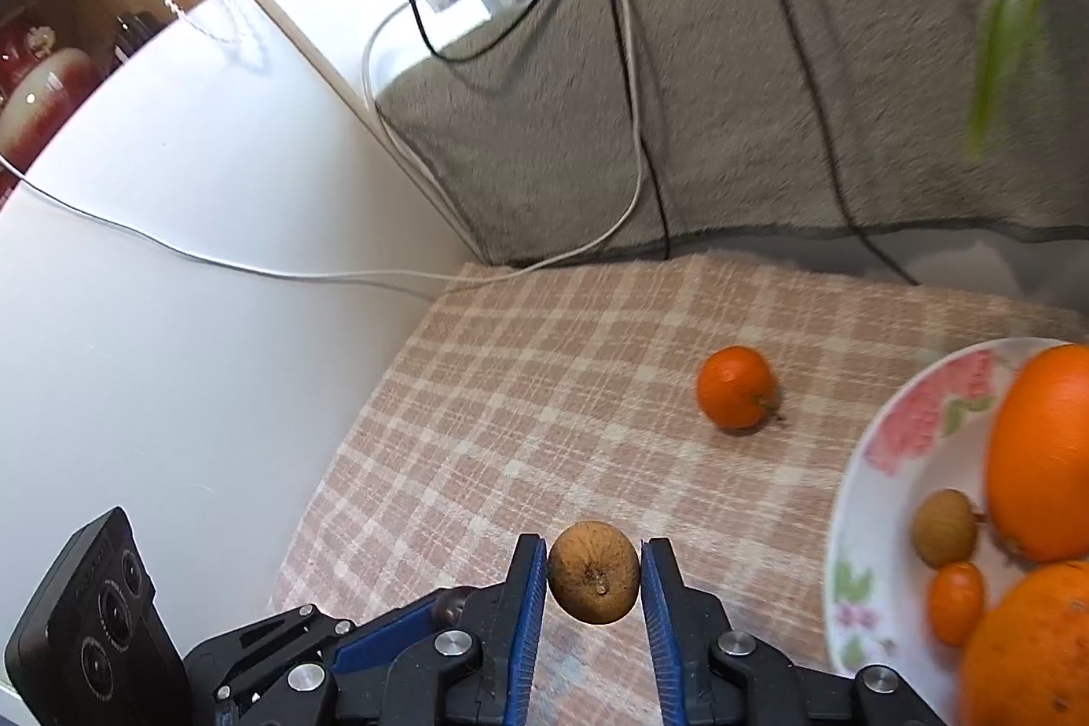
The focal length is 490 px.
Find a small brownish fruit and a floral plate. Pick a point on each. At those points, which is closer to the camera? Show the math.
Small brownish fruit: at (595, 572), depth ≈ 12.3 cm
Floral plate: at (922, 445), depth ≈ 15.2 cm
Comparison: 12.3 < 15.2
Answer: small brownish fruit
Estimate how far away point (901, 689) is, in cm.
6.0
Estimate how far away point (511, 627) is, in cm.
8.5
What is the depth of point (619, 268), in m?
0.33
